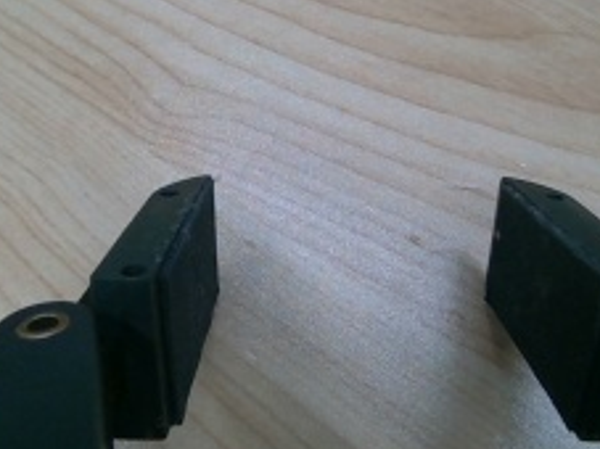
Question: Out of the point at (543, 307) and the point at (344, 376), which one is the farther away?
A: the point at (344, 376)
B: the point at (543, 307)
Answer: A

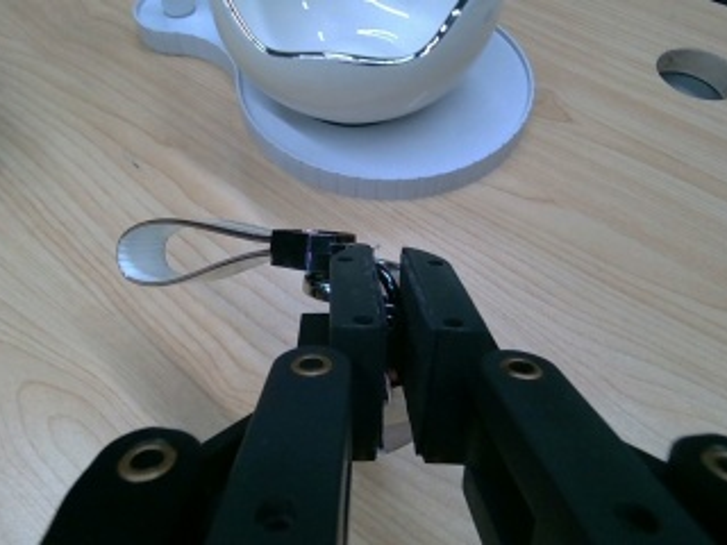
Question: Out of the point at (221, 46) and the point at (464, 319), which one is the farther away?
A: the point at (221, 46)
B: the point at (464, 319)
Answer: A

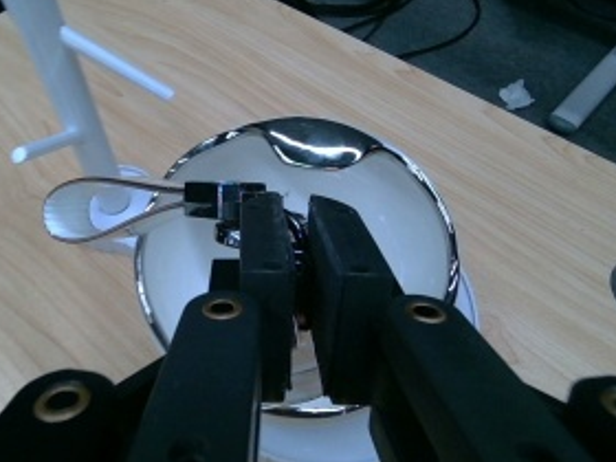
Question: Out of the point at (498, 152) and the point at (562, 47), which one is the farther away?
A: the point at (562, 47)
B: the point at (498, 152)
Answer: A

